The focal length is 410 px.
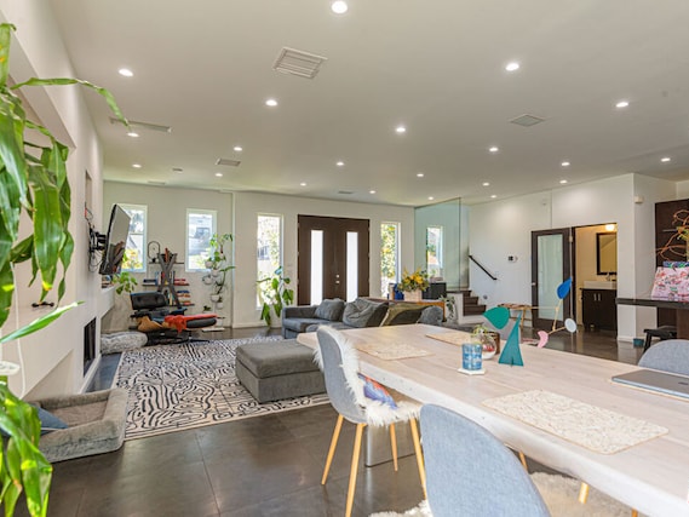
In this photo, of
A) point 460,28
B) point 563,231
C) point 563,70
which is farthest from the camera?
point 563,231

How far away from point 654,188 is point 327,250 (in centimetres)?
645

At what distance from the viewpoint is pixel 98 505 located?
2154mm

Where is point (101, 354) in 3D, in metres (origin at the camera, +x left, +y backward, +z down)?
(3.39, -5.90, 1.33)

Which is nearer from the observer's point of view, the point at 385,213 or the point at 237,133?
the point at 237,133

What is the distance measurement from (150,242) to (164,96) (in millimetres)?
4910

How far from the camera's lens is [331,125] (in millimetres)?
4754

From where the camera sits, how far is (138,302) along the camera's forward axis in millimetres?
7386

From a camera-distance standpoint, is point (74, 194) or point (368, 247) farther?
point (368, 247)

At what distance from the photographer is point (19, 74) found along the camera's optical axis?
229 cm

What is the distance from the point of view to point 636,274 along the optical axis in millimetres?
6826

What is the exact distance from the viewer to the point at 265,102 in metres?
4.12

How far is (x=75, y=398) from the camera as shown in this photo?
3323 millimetres

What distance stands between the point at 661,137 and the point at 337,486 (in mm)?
5510

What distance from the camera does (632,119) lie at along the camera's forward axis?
14.5 feet

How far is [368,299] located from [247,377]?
9.54 feet

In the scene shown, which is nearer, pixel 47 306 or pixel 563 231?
pixel 47 306

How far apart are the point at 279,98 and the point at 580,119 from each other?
3232 millimetres

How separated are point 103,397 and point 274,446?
1.61m

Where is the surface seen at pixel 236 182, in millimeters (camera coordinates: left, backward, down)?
(2030, -7911, -1444)

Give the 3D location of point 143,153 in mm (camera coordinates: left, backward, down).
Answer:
(2855, -6000, -1501)

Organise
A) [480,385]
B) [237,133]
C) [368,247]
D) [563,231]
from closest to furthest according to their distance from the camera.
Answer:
[480,385]
[237,133]
[563,231]
[368,247]

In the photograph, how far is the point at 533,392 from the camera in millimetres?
1386
